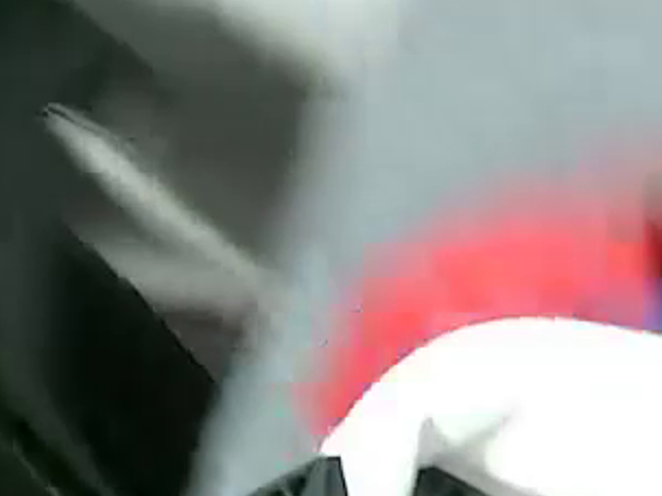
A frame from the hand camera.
Input: Please give distance of the red shirt at [499, 280] from point [341, 210].
Output: 0.137 m
Input: What depth does the camera see the red shirt at [499, 280] at?
Output: 0.363 m
Input: Tell me the distance from the viewpoint to point [298, 234].
Output: 0.496 m
Input: For this image, determine the depth of point [258, 398].
Output: 0.462 m
Input: In this picture, how far from the camera is point [612, 167]?
Output: 0.400 m
Input: Please tell me the depth of point [562, 5] as seen from the camera.
Output: 0.449 m
Input: Find the distance between point [341, 210] and the camera.
Output: 0.484 m
